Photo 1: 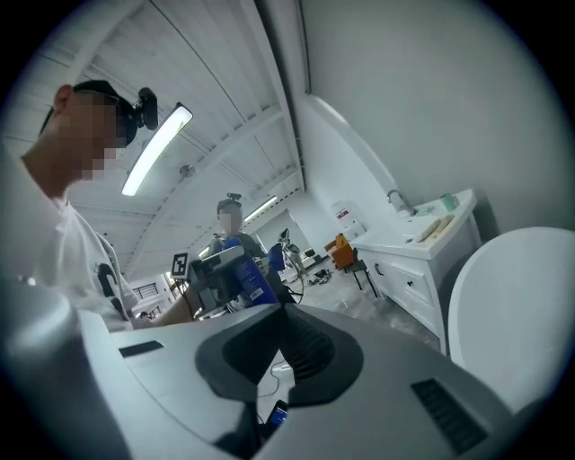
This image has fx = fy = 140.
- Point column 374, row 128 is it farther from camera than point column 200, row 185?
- No.
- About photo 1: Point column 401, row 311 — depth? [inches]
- ~38.0 in.
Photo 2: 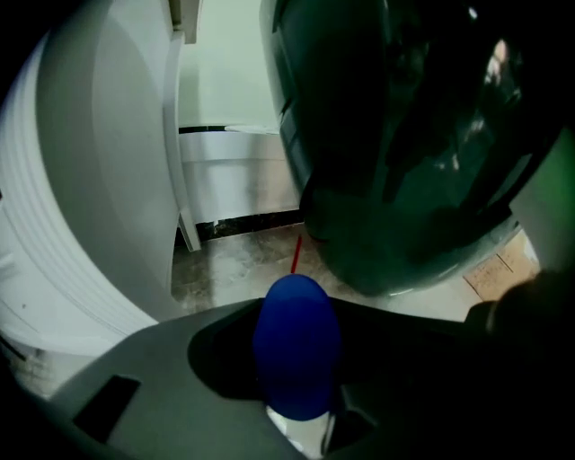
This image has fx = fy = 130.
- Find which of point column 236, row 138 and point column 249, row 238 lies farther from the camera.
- Point column 249, row 238.
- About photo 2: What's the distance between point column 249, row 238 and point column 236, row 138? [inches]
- ~16.3 in.
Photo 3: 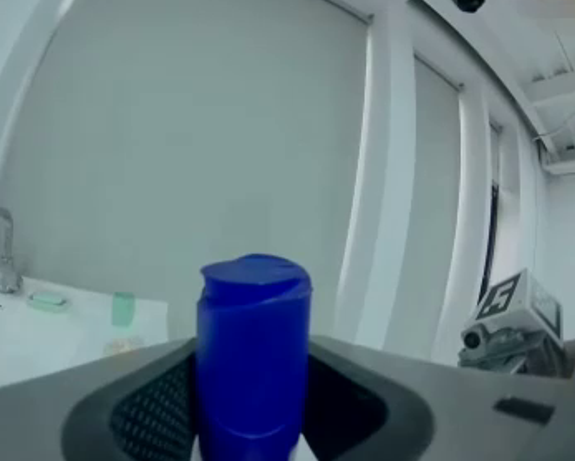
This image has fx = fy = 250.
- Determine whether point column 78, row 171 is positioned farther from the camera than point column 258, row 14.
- No.
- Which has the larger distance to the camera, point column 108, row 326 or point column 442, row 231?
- Point column 442, row 231.
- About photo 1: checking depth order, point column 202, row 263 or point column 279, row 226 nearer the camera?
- Point column 202, row 263.
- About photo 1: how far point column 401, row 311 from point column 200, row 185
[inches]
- ~131.6 in.
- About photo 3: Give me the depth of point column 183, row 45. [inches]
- ~33.3 in.
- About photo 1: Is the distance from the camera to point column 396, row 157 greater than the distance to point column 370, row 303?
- No.
